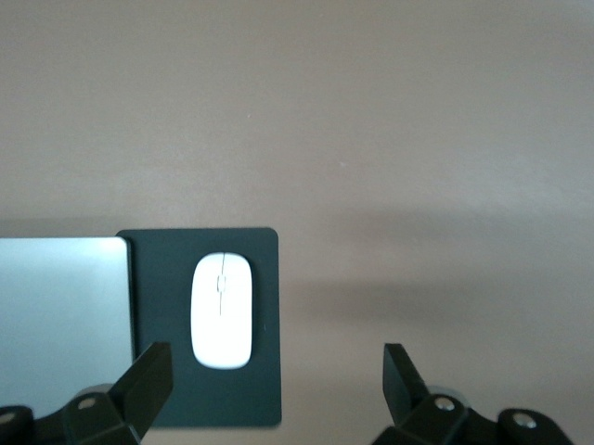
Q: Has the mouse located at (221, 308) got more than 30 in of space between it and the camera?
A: nope
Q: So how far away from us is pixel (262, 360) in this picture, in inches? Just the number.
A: 14.3
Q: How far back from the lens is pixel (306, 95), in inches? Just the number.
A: 13.7
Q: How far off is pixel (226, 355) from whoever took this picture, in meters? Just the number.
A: 0.349
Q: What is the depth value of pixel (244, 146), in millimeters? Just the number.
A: 350
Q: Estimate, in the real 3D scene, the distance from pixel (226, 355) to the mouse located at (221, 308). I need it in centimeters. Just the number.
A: 4.8
